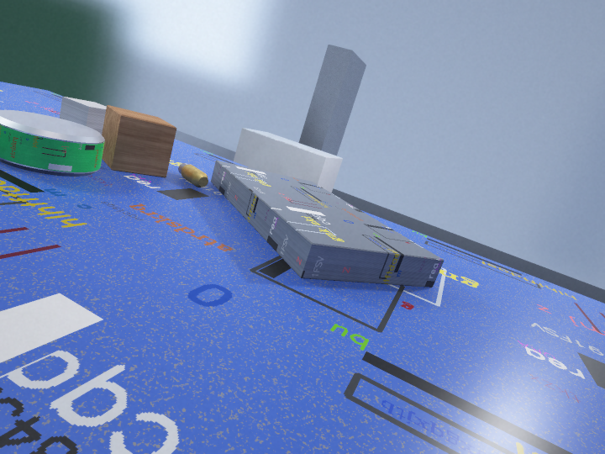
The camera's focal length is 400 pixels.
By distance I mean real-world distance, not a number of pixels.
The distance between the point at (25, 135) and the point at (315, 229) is 9.3 in.
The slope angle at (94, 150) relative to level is 90 deg.
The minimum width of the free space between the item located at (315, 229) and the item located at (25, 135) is 4.8 in.
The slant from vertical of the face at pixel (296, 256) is 0 deg.
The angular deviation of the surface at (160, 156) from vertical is 0 deg.
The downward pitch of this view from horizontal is 15 deg.
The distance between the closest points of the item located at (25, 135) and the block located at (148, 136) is 0.5 in.
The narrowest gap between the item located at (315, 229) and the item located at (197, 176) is 0.6 in.
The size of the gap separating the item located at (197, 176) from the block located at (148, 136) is 0.7 in.
